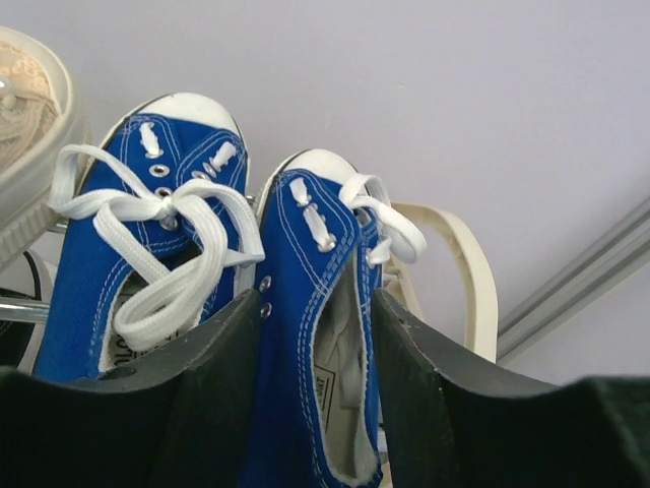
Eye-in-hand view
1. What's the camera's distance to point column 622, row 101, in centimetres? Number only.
32
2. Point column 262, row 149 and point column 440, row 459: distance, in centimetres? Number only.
37
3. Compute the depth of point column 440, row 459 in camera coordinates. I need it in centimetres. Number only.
7
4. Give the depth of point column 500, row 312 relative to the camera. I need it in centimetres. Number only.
48
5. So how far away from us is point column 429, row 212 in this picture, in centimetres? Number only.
26
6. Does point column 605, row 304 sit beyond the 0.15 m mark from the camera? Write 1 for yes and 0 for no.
1
